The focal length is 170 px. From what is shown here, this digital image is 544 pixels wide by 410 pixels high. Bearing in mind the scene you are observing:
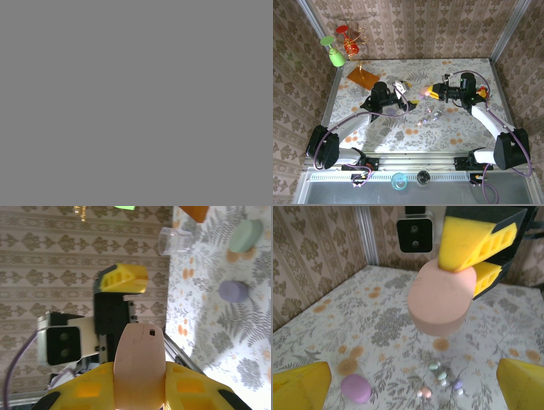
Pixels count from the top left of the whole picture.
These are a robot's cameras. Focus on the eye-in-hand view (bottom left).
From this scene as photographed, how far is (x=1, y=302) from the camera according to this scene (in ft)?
2.24

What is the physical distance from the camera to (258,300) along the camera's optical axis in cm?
30.0

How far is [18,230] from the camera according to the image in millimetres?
639

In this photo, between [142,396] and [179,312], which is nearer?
[142,396]

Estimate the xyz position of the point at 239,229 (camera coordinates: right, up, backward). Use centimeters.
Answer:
(19.3, 14.5, -30.5)

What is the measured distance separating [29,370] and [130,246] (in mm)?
737

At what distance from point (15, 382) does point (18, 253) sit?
587 mm

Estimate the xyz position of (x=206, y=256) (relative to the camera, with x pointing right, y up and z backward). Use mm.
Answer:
(191, 140, -448)

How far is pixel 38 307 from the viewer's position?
28.20 inches

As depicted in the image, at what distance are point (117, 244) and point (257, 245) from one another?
0.55 meters

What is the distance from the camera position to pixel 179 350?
2.044 ft

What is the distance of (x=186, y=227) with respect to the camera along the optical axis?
55.0cm

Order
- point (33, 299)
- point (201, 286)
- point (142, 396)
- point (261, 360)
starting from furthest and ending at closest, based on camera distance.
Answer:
1. point (33, 299)
2. point (201, 286)
3. point (261, 360)
4. point (142, 396)

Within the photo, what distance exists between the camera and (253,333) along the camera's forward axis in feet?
1.02

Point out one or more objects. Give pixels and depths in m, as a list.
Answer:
- pink case [140,367]: 0.082 m
- purple case [232,290]: 0.327 m
- green case [245,236]: 0.293 m

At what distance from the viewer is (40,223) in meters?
0.65

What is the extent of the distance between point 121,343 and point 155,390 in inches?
1.17

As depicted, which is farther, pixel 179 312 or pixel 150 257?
pixel 150 257
